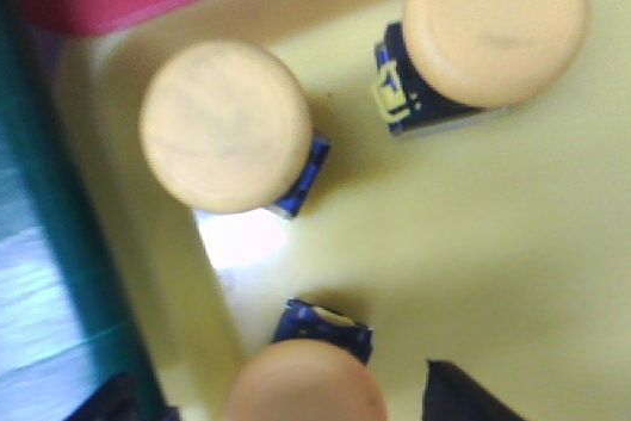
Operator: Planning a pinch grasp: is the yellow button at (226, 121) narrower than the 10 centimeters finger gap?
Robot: Yep
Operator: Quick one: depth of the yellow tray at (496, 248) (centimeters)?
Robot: Its depth is about 20.4 centimeters.
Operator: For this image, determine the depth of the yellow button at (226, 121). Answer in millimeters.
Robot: 135 millimeters.
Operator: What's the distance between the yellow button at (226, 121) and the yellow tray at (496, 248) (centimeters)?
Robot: That's roughly 11.5 centimeters.
